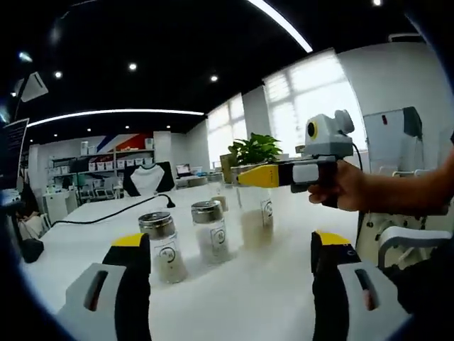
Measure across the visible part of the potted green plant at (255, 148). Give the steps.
True span ≈ 36.0 cm
Opposite edges: (229, 151), (277, 146)
Span in pixels = sqrt((277 - 229)^2 + (151 - 146)^2) = 48 px
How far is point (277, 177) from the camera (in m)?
0.165
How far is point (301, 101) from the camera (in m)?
2.162
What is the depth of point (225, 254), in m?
0.191
